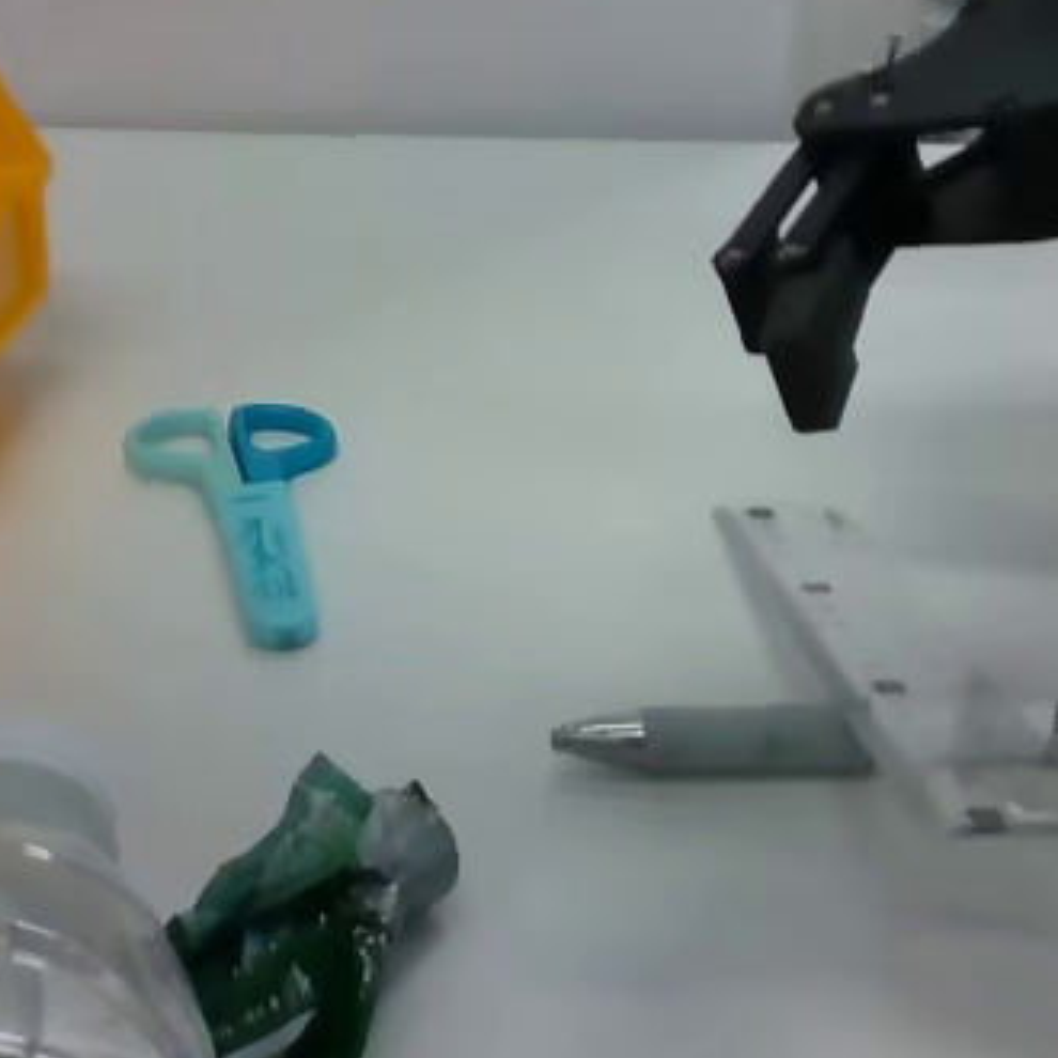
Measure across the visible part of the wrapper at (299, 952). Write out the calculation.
Actual size ≈ 2.9 cm
Endpoints: (191, 908), (381, 986)
Apparent size = √((381 − 191)² + (986 − 908)²) = 205 px
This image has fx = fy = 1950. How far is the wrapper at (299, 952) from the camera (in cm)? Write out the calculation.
Depth = focal length × actual size ÷ apparent size = 1950 × 2.9 ÷ 205 = 27.6 cm
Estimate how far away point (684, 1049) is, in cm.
28.8
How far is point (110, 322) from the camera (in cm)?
60.7
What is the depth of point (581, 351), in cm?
56.8
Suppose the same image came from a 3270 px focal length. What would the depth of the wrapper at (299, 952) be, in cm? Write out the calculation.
Depth = focal length × actual size ÷ apparent size = 3270 × 2.9 ÷ 205 = 46.3 cm
